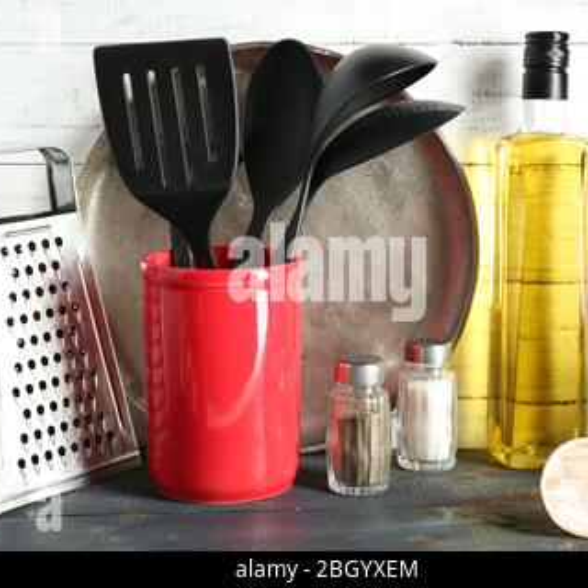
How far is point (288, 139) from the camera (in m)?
1.023
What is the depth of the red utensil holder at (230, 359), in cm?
96.3
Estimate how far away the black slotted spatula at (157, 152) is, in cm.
93.8
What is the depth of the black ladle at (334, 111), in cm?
95.1
